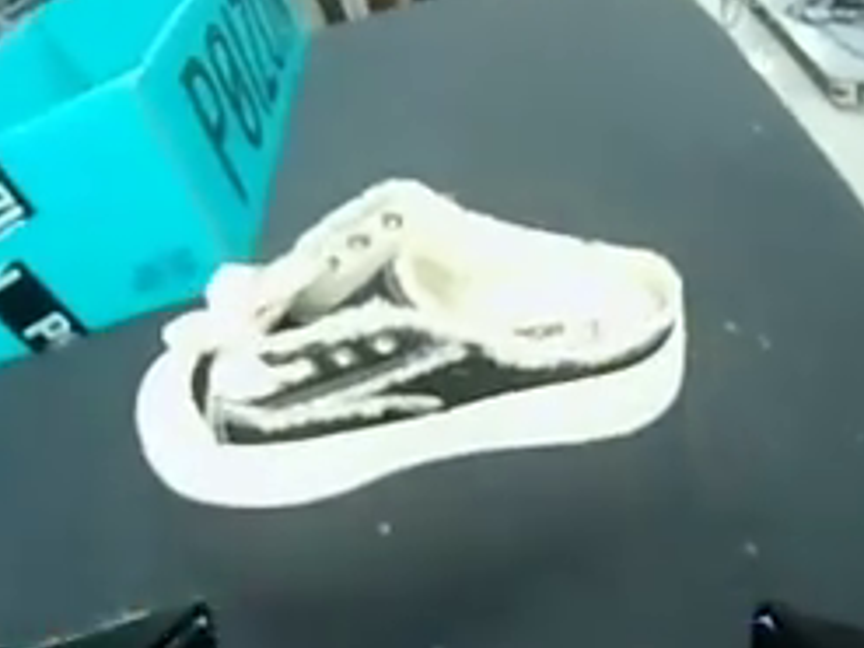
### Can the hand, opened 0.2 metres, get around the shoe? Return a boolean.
True

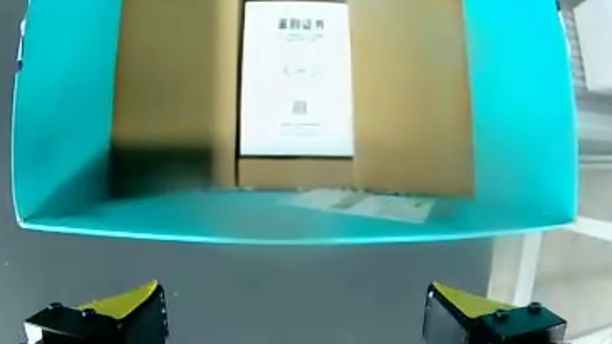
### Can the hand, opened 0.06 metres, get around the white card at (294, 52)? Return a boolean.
False

